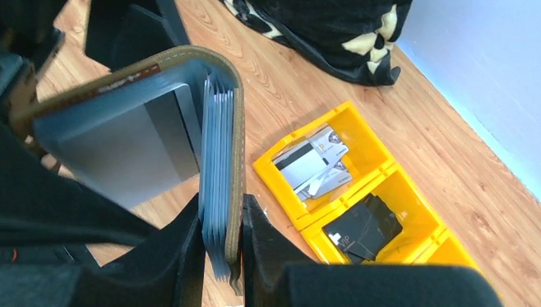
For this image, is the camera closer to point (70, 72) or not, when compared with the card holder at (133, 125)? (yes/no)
No.
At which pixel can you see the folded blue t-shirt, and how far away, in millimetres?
Folded blue t-shirt not found.
